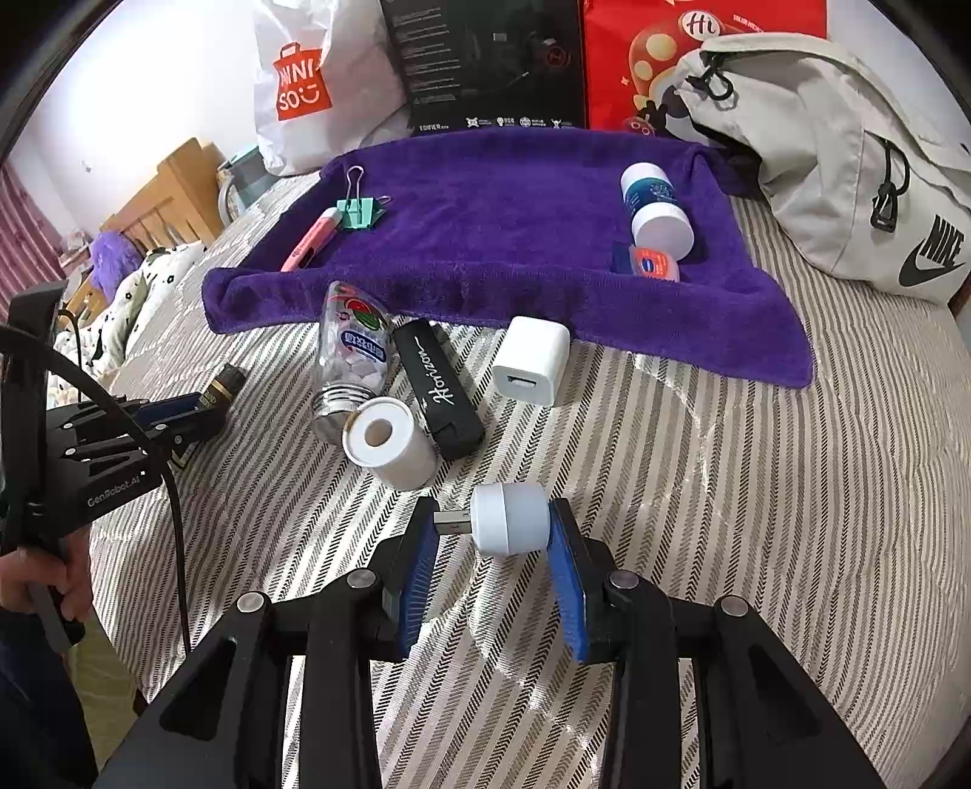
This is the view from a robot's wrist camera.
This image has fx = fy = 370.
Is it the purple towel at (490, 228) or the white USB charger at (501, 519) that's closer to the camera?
white USB charger
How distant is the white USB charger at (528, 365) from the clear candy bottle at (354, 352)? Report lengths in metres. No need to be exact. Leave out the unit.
0.08
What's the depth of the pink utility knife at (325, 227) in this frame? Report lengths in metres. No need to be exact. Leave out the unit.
0.24
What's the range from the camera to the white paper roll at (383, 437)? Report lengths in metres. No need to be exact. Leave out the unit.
0.14
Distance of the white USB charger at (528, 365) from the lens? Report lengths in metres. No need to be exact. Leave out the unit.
0.15
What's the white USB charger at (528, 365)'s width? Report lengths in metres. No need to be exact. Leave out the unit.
0.03
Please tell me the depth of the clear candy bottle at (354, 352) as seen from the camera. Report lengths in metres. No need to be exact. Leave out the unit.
0.16
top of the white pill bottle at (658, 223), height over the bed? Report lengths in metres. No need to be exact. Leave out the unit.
0.04
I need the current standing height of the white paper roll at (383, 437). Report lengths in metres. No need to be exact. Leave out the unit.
0.03
